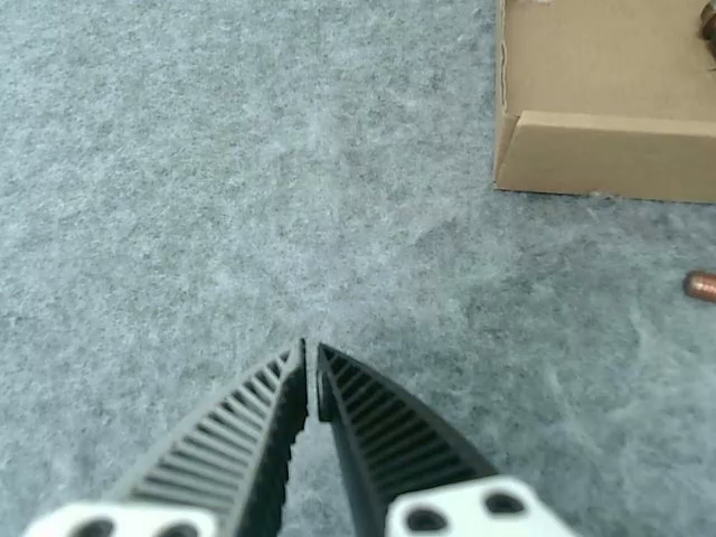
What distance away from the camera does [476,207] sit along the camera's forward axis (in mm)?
196

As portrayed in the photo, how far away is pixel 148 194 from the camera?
0.212m

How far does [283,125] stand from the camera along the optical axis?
0.220 meters

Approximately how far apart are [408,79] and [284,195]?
0.077 metres

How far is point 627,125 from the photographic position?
157 mm

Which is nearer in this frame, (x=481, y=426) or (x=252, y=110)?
(x=481, y=426)

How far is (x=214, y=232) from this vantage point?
0.663 ft

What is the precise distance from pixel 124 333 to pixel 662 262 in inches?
7.72

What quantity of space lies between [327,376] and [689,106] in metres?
0.192

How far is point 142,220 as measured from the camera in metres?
0.205

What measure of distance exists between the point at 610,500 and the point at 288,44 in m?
0.222

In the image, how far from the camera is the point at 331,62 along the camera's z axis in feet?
0.756

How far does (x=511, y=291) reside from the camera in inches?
7.06

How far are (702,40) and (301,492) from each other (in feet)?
0.811

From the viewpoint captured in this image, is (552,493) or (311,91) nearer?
(552,493)

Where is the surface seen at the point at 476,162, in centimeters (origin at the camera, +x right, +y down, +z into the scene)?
(5.2, -4.3, 20.6)

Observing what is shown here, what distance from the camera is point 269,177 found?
0.691 ft

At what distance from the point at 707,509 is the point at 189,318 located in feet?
0.595

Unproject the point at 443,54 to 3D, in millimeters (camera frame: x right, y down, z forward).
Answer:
(43, -96, 229)

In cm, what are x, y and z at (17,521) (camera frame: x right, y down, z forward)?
(-11.2, 8.6, 17.0)
